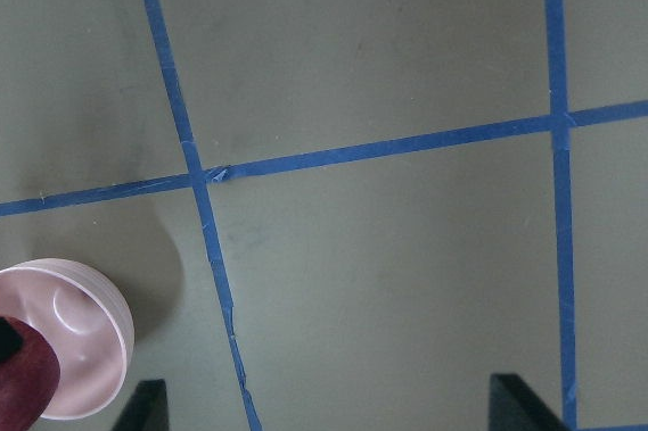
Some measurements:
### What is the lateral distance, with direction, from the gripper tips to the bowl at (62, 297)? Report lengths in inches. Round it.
7 left

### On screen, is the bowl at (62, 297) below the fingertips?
no

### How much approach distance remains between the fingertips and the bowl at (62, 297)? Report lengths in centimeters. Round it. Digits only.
24

